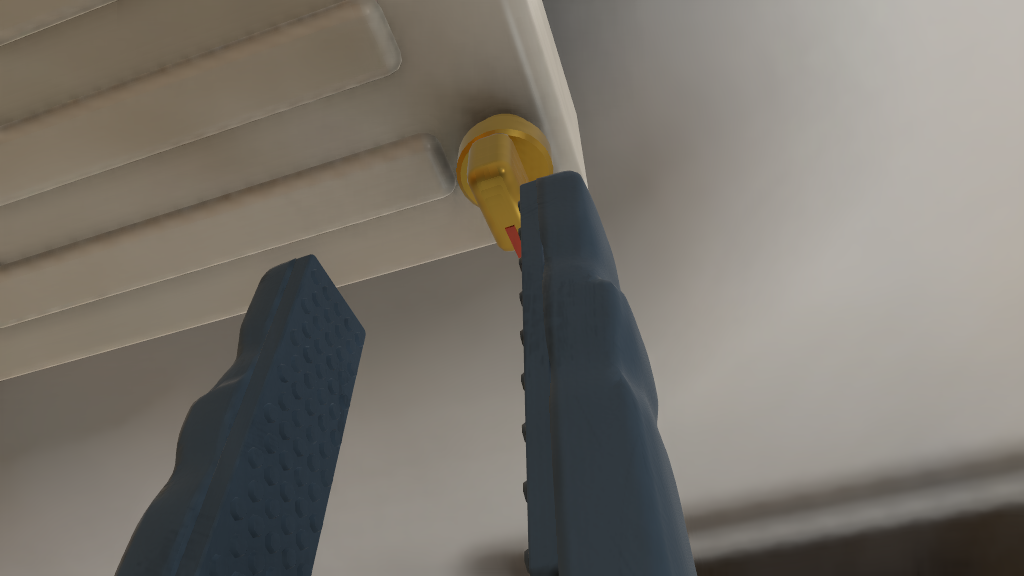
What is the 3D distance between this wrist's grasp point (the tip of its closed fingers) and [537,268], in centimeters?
2.9

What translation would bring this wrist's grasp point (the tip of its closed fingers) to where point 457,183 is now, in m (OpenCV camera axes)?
(-0.018, -0.016, 0.049)

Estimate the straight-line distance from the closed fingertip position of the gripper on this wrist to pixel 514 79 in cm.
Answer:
4.9

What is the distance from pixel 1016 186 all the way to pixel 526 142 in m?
0.23

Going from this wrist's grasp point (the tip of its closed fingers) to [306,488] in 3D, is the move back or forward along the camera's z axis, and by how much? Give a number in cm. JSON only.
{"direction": "back", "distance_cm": 2.2}

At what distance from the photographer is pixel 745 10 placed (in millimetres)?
247

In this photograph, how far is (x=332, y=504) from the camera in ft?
1.37

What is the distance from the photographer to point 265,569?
99 millimetres

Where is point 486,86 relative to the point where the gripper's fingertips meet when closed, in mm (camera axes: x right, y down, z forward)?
(-10, -36, 33)

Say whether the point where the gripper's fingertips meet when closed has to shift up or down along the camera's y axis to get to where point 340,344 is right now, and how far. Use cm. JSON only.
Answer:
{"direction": "down", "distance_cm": 2.1}

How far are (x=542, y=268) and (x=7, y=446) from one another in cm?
39.9

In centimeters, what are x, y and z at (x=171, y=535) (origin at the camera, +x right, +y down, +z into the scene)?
(-4.3, 3.1, 9.2)

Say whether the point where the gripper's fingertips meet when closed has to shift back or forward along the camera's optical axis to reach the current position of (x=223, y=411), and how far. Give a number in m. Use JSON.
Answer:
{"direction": "back", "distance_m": 0.028}

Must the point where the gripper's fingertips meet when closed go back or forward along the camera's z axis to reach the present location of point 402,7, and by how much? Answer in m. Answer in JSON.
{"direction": "forward", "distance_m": 0.022}

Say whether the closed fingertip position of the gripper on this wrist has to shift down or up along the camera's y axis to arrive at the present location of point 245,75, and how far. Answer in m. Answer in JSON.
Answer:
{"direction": "up", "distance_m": 0.037}

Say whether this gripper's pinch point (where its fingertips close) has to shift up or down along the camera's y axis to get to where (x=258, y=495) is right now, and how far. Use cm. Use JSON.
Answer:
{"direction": "down", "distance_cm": 3.9}

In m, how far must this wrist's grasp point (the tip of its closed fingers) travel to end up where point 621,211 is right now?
0.17

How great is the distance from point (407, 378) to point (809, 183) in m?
0.20

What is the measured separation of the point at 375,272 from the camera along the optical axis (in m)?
0.20

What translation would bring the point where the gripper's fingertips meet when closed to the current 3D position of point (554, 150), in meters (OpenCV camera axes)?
(0.006, -0.023, 0.043)
